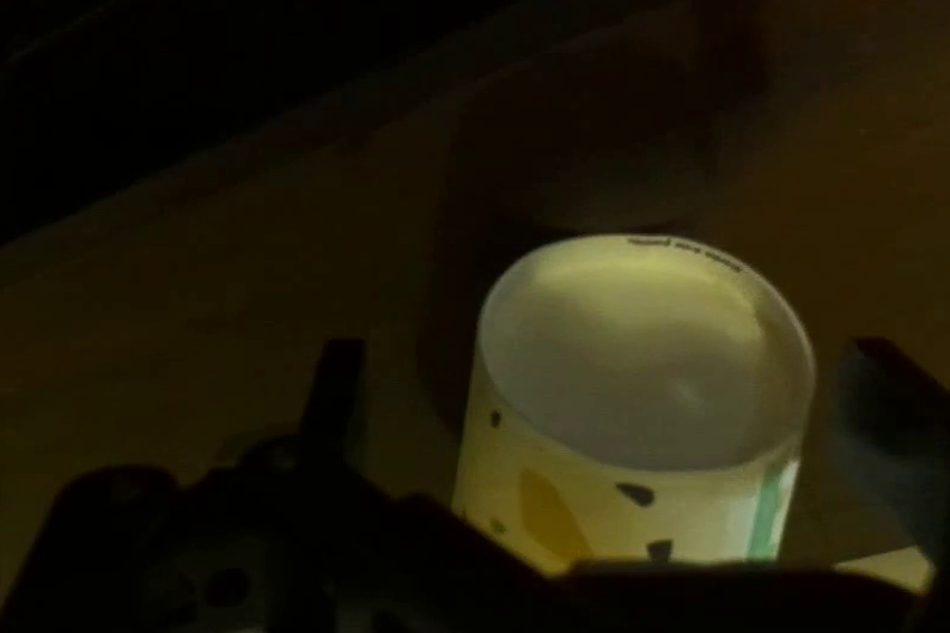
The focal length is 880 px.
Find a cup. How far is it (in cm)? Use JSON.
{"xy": [645, 361], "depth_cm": 15.9}
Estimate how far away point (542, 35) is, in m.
0.139
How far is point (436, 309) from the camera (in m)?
0.194
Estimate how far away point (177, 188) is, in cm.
16.3
